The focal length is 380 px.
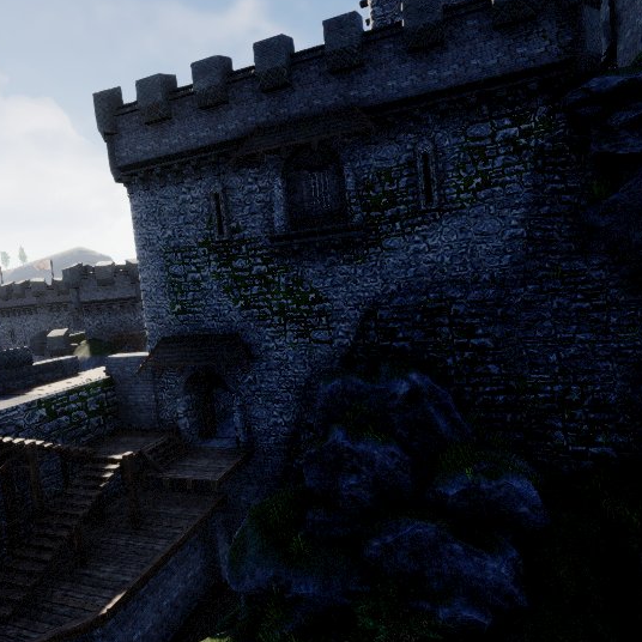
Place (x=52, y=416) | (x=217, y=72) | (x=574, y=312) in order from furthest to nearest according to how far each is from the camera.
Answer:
(x=52, y=416) → (x=217, y=72) → (x=574, y=312)

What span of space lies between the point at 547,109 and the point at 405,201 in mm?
5700

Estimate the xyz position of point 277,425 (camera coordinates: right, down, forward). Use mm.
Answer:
(-1989, 4810, 17988)

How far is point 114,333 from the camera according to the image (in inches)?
1446

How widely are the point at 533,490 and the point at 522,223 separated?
352 inches

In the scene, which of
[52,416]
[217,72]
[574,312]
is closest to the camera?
[574,312]

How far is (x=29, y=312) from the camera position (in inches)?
1939

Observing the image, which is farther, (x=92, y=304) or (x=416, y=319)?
(x=92, y=304)

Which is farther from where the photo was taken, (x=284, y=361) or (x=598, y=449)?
(x=284, y=361)

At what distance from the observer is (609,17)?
564 inches

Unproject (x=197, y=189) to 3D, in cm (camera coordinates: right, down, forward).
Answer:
(-577, -617, 1791)

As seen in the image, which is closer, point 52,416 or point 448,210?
point 448,210

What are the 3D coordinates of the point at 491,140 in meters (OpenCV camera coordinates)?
(6.29, -6.64, 13.67)

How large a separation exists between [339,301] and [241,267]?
4909 millimetres

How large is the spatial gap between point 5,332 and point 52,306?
8.07m

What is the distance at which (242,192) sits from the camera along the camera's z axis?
56.3 feet

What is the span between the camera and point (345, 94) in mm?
14778

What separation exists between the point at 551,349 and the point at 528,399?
77.0 inches

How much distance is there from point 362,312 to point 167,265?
32.8ft

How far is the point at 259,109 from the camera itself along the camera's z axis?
1602 centimetres

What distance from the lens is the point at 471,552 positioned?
10373 mm

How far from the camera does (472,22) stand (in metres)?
13.1

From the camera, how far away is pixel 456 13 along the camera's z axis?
13.1 metres
